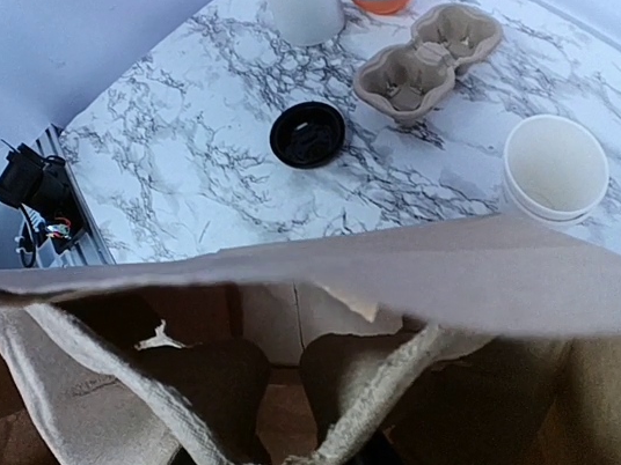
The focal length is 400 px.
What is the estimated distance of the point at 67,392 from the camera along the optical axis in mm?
103

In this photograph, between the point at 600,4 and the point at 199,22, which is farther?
the point at 199,22

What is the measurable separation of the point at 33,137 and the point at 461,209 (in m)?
0.785

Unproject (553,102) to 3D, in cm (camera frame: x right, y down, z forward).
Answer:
(30.1, -15.5, 41.3)

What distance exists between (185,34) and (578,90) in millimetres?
646

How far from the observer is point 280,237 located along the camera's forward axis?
1.435 ft

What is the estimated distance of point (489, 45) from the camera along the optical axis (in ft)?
1.345

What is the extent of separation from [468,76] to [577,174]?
23.6 cm

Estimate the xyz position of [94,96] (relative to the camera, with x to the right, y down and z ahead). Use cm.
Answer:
(-43.1, -27.2, 68.8)

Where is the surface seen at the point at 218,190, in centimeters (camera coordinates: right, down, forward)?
(-11.4, -5.2, 48.4)

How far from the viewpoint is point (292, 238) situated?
43.3 centimetres

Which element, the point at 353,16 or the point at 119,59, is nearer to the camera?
the point at 353,16

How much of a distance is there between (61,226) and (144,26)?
424 millimetres

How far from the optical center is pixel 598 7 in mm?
418

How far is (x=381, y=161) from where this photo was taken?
0.441 meters

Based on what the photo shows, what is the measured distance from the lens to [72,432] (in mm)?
102

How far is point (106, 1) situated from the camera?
576mm

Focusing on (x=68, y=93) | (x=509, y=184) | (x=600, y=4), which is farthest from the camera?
(x=68, y=93)

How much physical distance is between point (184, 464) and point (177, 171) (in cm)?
49.3

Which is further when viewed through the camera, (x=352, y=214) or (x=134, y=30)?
(x=134, y=30)

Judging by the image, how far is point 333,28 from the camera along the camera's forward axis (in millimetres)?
528

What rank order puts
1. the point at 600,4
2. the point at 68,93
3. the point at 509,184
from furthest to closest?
the point at 68,93 > the point at 600,4 > the point at 509,184
